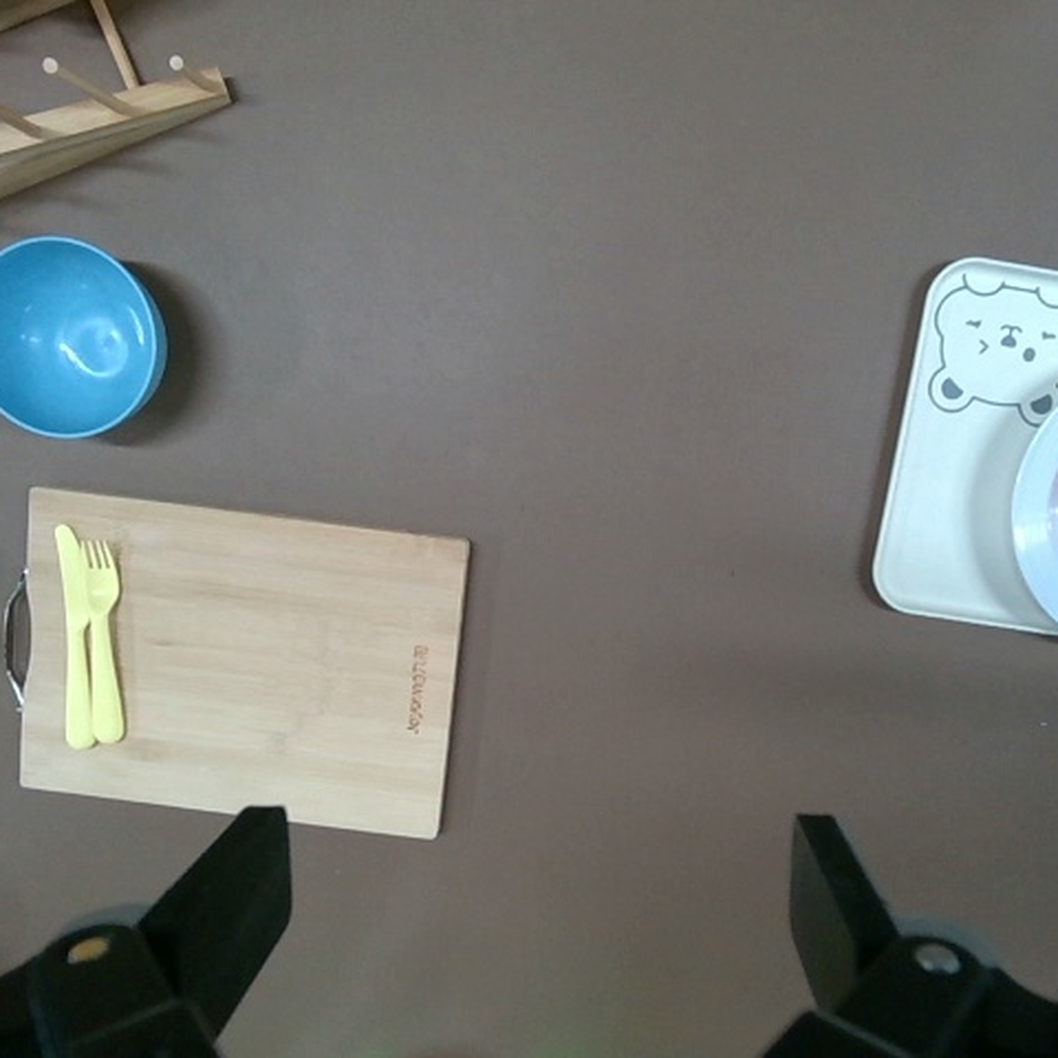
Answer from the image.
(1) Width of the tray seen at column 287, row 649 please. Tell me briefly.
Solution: The tray seen at column 287, row 649 is approximately 0.327 meters in width.
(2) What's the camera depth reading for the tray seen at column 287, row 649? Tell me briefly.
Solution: The distance from the camera to the tray seen at column 287, row 649 is 0.651 meters.
